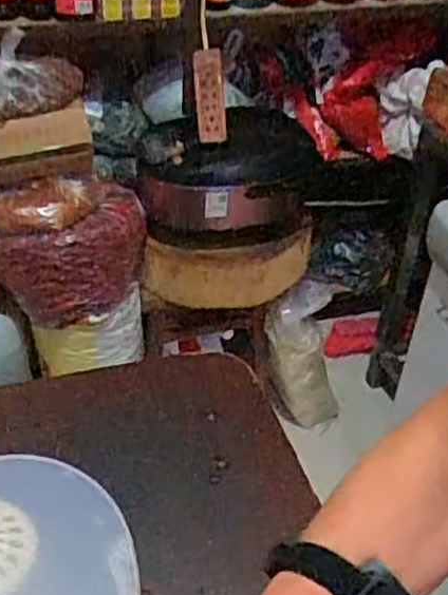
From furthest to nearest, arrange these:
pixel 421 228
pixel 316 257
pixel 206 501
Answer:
pixel 316 257 → pixel 421 228 → pixel 206 501

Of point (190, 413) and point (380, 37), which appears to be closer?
point (190, 413)

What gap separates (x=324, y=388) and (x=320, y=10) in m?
0.808

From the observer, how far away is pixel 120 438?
81.0cm

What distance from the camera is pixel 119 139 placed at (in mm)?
1602

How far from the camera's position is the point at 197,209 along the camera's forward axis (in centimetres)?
139.7

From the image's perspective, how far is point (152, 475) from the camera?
2.589 ft

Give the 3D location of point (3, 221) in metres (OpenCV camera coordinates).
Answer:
(-0.404, -0.140, 1.370)

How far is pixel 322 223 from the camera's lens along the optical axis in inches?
68.55

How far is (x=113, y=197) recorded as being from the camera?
54.95 inches

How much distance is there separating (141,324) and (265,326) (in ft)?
0.831

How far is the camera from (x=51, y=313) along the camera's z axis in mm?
1346

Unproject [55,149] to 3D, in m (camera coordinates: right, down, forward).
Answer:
(-0.297, -0.261, 1.324)

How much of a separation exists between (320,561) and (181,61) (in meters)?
1.282

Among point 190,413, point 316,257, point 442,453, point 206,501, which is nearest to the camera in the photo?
point 442,453

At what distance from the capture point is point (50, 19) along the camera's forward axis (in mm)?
1385

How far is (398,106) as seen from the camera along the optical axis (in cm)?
163.7

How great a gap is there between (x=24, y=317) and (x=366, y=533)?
1.036m

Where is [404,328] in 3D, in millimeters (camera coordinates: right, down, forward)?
(407, 72, 1710)

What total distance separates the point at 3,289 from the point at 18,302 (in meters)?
0.034

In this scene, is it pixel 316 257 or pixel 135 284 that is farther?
pixel 316 257

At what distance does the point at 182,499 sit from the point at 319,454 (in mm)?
961
